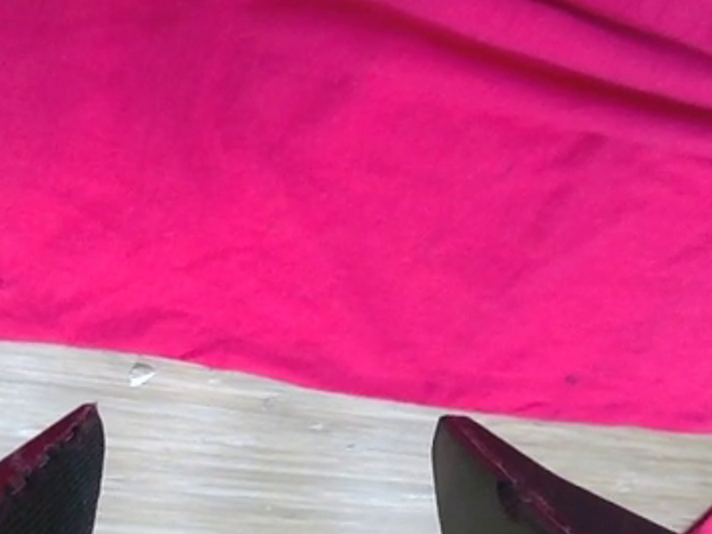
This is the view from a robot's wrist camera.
Could you estimate how far the surface at (26, 317) is from the camera?
a: 215 mm
b: 120 mm
c: 67 mm
a

Along the optical axis, what's the offset from the surface at (192, 62) to the surface at (288, 463)?
a: 147 mm
b: 72 mm
c: 103 mm
d: 50 mm
c

Report the depth value at the surface at (433, 353).
a: 272 mm
b: 418 mm
c: 177 mm
d: 115 mm
a

